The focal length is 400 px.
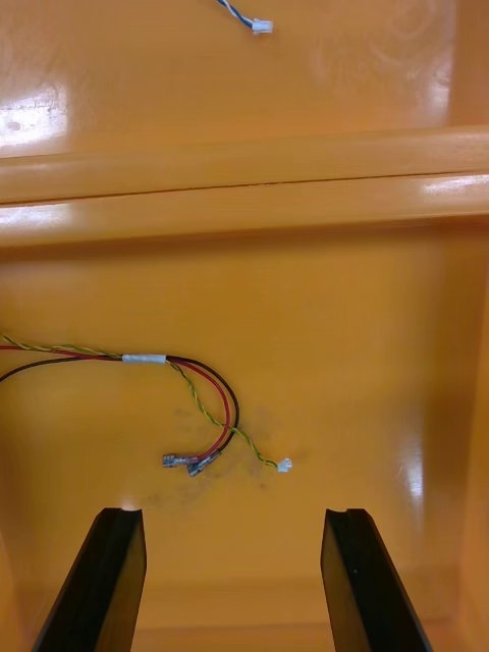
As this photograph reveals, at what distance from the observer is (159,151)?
0.464 feet

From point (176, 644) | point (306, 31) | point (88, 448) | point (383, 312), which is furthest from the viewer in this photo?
point (176, 644)

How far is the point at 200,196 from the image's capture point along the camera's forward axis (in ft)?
0.474

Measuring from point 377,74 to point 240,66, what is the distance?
2.59 inches

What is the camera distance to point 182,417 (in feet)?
0.775

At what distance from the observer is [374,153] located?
0.462ft

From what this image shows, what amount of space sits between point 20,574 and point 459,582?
293mm

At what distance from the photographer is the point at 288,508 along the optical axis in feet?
0.828

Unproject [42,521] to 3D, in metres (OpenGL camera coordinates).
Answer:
(-0.124, -0.125, -0.255)

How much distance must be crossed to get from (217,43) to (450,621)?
1.240 ft

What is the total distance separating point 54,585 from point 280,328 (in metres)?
0.233

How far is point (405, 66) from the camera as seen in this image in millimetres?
190

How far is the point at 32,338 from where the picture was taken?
0.738ft

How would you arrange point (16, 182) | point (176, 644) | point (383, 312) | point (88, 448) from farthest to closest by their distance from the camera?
point (176, 644), point (88, 448), point (383, 312), point (16, 182)

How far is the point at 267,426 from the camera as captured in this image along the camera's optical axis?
0.238 meters

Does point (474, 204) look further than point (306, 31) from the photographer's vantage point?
No

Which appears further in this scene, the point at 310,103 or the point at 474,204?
the point at 310,103

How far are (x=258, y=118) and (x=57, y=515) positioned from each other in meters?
0.262

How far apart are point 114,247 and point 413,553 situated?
26.8 cm

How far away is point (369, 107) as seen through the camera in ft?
0.639

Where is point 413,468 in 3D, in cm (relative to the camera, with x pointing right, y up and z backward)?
(10.9, -8.8, -24.5)

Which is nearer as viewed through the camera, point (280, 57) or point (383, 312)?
point (280, 57)

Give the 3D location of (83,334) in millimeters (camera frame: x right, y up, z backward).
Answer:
(-85, -5, -224)
